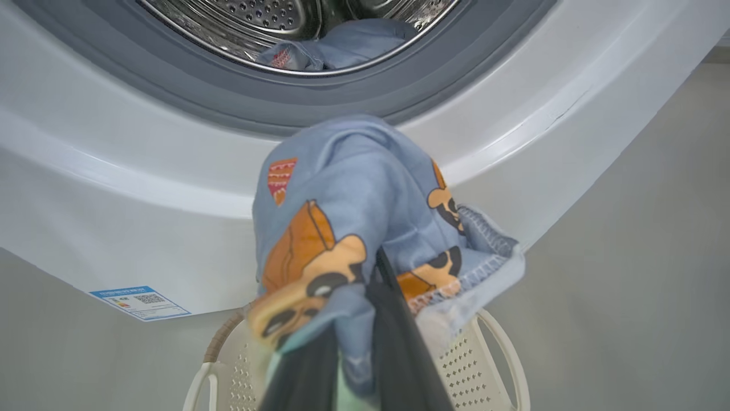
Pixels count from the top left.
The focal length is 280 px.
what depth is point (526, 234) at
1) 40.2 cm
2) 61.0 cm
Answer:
1) 40.2 cm
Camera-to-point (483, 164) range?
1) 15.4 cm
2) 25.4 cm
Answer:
2) 25.4 cm
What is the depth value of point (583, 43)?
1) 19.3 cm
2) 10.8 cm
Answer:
1) 19.3 cm
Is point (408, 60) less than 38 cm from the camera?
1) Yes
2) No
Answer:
1) Yes
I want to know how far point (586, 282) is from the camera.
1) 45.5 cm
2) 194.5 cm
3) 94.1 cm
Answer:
1) 45.5 cm
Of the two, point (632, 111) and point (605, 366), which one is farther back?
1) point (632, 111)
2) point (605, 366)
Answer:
2) point (605, 366)
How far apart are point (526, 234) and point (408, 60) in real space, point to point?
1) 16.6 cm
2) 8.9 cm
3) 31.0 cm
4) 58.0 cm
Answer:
3) 31.0 cm
